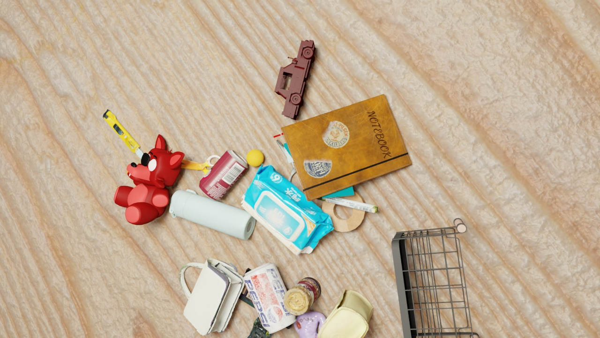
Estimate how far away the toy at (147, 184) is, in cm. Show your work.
Opposite edges: (164, 139), (127, 221)
Actual size across the line of sight ≈ 21.5 cm
Size in pixels = sqrt((164 - 127)^2 + (221 - 139)^2) = 90 px
Focal length ≈ 430 px
Distance = focal length * actual size / size in pixels = 430 * 21.5 / 90 = 102.7 cm
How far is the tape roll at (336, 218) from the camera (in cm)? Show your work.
Opposite edges: (324, 212), (364, 200)
Actual size across the line of sight ≈ 9.0 cm
Size in pixels = sqrt((364 - 324)^2 + (212 - 200)^2) = 42 px
Distance = focal length * actual size / size in pixels = 430 * 9.0 / 42 = 92.1 cm
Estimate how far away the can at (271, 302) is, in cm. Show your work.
Opposite edges: (257, 267), (283, 328)
Actual size across the line of sight ≈ 14.6 cm
Size in pixels = sqrt((283 - 257)^2 + (328 - 267)^2) = 66 px
Distance = focal length * actual size / size in pixels = 430 * 14.6 / 66 = 95.1 cm
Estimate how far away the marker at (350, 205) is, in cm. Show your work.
Opposite edges: (323, 197), (377, 210)
Actual size across the line of sight ≈ 11.8 cm
Size in pixels = sqrt((377 - 323)^2 + (210 - 197)^2) = 56 px
Distance = focal length * actual size / size in pixels = 430 * 11.8 / 56 = 90.6 cm
